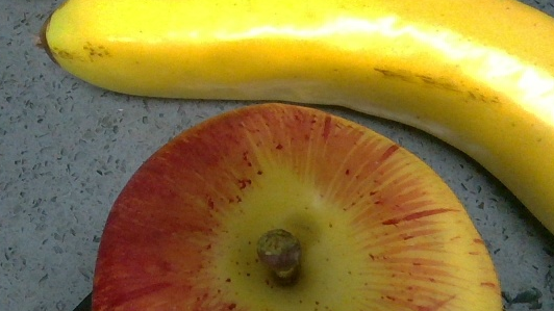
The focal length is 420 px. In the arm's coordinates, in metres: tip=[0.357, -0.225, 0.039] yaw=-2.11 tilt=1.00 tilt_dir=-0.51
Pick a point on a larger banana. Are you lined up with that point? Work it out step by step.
Larger banana: pixel (319, 35)
Spot straight below the gripper: (270, 264)
Offset right in the picture: about 0.014 m
Offset up in the picture: about 0.057 m
Picture right, in the arm's axes = (cos(yaw), sin(yaw)) = (cos(-2.11), sin(-2.11)) = (-0.513, -0.858)
Picture up, in the arm's axes = (-sin(yaw), cos(yaw)) = (0.858, -0.513)
Move = offset right * picture right + offset up * picture up = 0.014 * (-0.513, -0.858) + 0.057 * (0.858, -0.513) = (0.042, -0.041) m
Goal = tip + move = (0.357, -0.225) + (0.042, -0.041) = (0.399, -0.266) m
Length of the move = sqrt(0.042^2 + (-0.041)^2) = 0.059 m
Lined up (within 0.02 m)? 0.059 >= 0.02, so no
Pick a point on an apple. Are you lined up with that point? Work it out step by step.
Apple: pixel (297, 275)
Spot straight below the gripper: (270, 264)
Offset right in the picture: about 0.003 m
Offset up in the picture: about -0.011 m
Picture right, in the arm's axes = (cos(yaw), sin(yaw)) = (cos(-2.11), sin(-2.11)) = (-0.513, -0.858)
Picture up, in the arm's axes = (-sin(yaw), cos(yaw)) = (0.858, -0.513)
Move = offset right * picture right + offset up * picture up = 0.003 * (-0.513, -0.858) + (-0.011) * (0.858, -0.513) = (-0.011, 0.003) m
Goal = tip + move = (0.357, -0.225) + (-0.011, 0.003) = (0.346, -0.222) m
Length of the move = sqrt((-0.011)^2 + 0.003^2) = 0.011 m
Lined up (within 0.02 m)? 0.011 < 0.02, so yes
